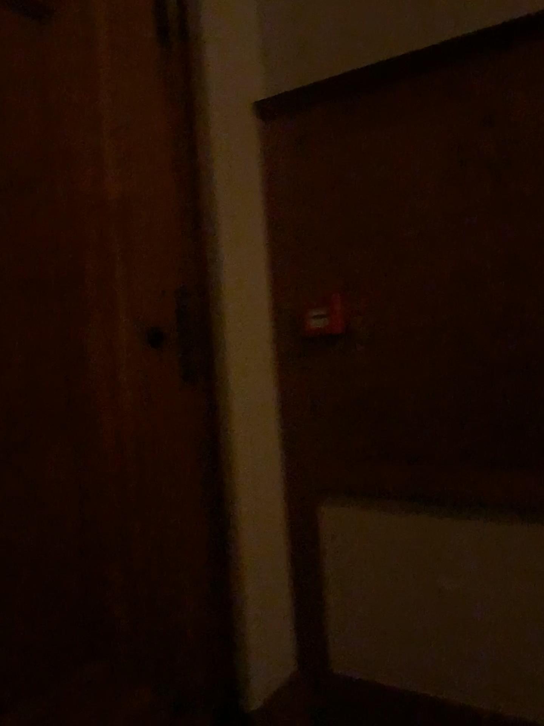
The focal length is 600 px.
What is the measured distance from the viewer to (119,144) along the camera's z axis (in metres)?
1.73

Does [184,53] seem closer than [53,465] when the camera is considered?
No

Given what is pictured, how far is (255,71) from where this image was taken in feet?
7.11

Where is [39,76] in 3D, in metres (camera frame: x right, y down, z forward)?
(-0.58, -0.70, 1.52)

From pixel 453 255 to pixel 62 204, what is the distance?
112 centimetres

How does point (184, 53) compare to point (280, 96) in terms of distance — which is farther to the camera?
point (280, 96)

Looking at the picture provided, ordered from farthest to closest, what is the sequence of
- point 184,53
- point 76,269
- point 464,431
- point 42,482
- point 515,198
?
point 184,53, point 464,431, point 515,198, point 76,269, point 42,482

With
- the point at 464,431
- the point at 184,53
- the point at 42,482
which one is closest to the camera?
the point at 42,482

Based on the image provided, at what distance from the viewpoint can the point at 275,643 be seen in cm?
217

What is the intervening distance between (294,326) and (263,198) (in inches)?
18.6

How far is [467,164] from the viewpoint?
178cm

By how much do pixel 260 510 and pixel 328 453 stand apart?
327 mm

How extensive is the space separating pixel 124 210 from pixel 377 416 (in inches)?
40.0

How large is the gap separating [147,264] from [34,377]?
20.6 inches

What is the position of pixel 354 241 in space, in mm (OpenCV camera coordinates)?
(274, -374, 1979)

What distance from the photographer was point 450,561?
6.24 feet

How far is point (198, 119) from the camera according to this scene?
1975mm

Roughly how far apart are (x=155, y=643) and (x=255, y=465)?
2.14 ft

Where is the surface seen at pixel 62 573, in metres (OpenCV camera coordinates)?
(-0.52, 0.55, 1.51)

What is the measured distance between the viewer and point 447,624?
6.29 feet

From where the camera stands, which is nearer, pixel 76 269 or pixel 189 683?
pixel 76 269

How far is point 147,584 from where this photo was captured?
175 cm

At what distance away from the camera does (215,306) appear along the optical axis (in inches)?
78.0
